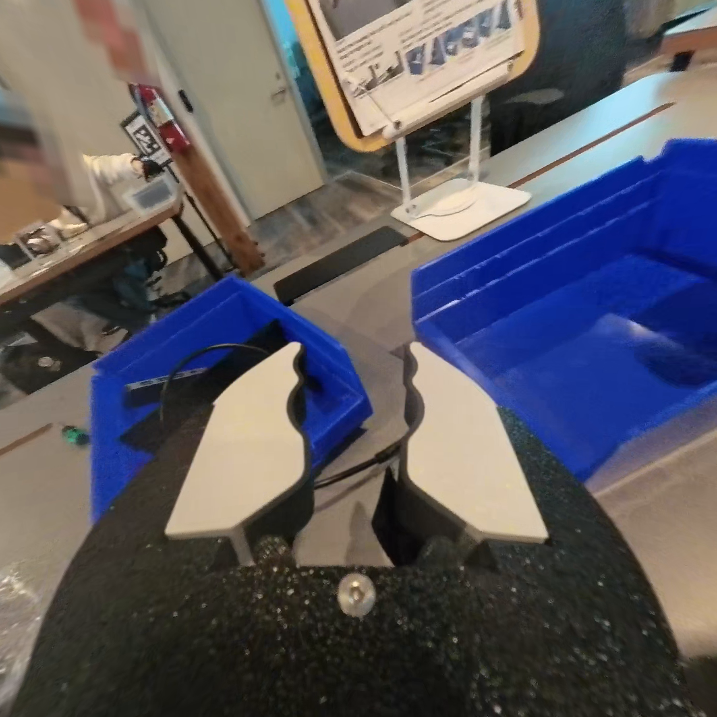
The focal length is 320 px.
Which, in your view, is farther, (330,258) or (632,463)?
(330,258)

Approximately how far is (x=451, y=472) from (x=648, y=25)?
4.805 meters

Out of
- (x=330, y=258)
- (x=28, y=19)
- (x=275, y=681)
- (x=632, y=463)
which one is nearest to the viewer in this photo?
(x=275, y=681)

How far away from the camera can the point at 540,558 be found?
5.8 cm

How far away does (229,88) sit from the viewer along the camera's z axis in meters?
3.021

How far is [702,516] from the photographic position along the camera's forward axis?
0.199 meters

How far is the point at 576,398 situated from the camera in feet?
0.906

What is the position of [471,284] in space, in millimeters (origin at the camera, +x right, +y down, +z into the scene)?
(113, -75, 332)

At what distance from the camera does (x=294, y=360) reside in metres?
0.113

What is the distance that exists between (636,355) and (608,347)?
0.068 ft

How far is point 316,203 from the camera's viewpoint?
3.353m

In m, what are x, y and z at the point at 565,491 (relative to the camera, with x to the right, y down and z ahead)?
(0.045, 0.029, 0.070)

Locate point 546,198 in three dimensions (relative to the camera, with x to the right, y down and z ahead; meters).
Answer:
(0.294, -0.252, 0.525)

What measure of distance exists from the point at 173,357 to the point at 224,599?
463mm

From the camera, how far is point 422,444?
0.081 meters

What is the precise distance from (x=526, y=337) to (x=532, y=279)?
65 millimetres

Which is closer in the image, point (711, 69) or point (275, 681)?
point (275, 681)

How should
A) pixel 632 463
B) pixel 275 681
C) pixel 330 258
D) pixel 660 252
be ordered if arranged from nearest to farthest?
1. pixel 275 681
2. pixel 632 463
3. pixel 660 252
4. pixel 330 258

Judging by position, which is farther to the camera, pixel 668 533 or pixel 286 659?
pixel 668 533

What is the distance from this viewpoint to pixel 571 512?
6.6 cm

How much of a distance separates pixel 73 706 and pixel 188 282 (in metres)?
3.402

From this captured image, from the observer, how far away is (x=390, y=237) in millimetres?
612

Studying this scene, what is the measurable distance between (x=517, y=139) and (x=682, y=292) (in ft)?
3.175
